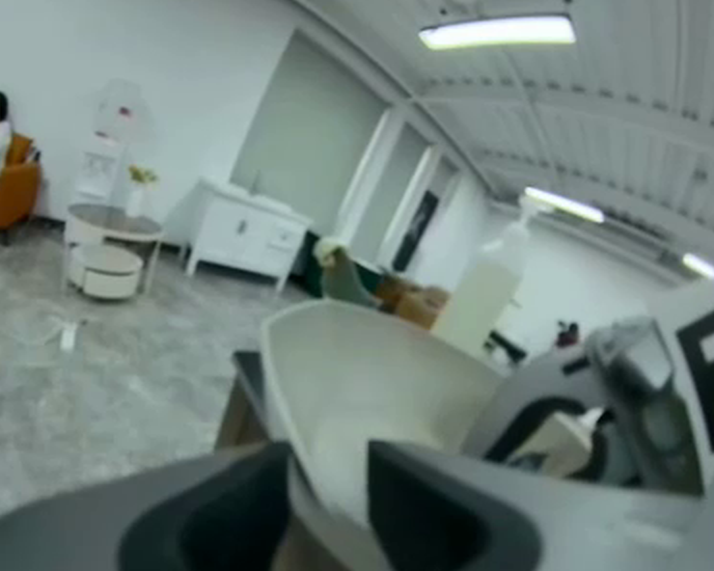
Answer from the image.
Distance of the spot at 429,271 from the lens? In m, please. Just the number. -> 4.95
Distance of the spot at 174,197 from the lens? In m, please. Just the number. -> 2.20
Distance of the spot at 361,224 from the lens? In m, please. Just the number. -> 3.85
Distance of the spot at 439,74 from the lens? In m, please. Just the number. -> 2.83
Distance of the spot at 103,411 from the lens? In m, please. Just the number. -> 0.74
